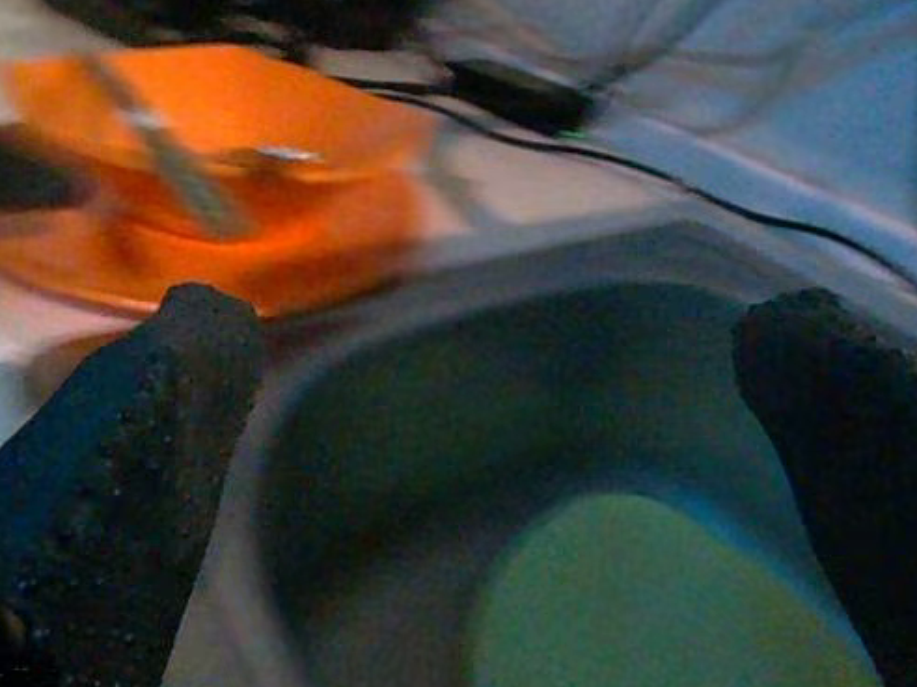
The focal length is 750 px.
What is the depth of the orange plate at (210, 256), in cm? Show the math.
Real size ≈ 19.1 cm
Opposite edges: (13, 277), (415, 236)
Apparent size = √((415 − 13)² + (277 − 236)²) = 404 px
Depth = focal length × real size ÷ apparent size = 750 × 19.1 ÷ 404 = 35.5 cm
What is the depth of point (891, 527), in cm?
7.3
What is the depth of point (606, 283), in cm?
41.6
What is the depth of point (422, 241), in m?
0.41
